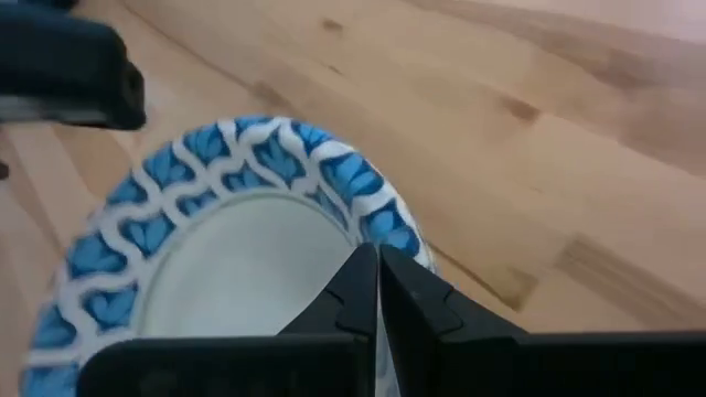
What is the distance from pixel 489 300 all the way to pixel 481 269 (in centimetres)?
1.4

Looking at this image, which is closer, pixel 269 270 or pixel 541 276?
pixel 541 276

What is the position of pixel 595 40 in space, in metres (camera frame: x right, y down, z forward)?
(0.122, -0.079, 0.179)

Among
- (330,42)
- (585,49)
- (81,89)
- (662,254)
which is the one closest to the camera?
(81,89)

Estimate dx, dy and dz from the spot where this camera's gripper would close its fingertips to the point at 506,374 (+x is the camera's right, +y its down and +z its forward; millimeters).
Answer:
(7, 2, -68)

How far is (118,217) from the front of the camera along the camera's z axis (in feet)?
0.64

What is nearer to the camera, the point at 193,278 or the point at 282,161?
the point at 282,161

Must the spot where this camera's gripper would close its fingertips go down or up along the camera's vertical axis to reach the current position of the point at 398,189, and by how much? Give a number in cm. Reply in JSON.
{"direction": "up", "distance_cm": 2.3}

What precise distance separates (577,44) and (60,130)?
1.477 feet

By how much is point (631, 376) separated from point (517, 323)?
0.414ft

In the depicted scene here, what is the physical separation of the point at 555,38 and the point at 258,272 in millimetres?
201

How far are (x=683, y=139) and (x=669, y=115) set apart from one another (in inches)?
0.49

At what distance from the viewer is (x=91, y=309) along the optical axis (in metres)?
0.18

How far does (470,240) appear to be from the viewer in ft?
0.56

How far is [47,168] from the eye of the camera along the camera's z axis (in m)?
0.34

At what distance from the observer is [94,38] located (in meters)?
0.11

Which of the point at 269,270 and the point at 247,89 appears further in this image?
the point at 247,89

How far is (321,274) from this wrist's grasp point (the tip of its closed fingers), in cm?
7.8

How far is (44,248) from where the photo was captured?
11.80 inches

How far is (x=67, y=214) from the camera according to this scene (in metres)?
0.30

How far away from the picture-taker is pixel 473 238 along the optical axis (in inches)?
6.66

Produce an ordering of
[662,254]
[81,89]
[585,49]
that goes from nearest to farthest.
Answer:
1. [81,89]
2. [662,254]
3. [585,49]

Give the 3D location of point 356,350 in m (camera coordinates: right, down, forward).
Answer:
(0.000, 0.015, 0.035)

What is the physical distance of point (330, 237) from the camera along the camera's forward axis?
17.9cm

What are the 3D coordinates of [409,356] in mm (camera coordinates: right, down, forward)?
(12, 34, 77)

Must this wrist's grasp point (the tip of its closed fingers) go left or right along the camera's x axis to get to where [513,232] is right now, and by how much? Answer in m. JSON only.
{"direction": "right", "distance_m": 0.063}

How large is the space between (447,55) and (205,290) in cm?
19.3
